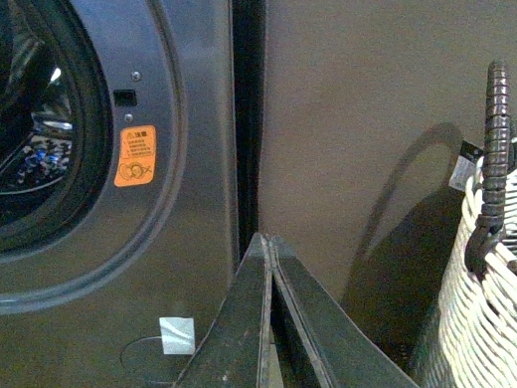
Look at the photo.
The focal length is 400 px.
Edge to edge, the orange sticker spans 3.2 centimetres.
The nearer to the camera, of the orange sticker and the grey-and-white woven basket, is the grey-and-white woven basket.
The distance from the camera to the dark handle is 22.2 centimetres.
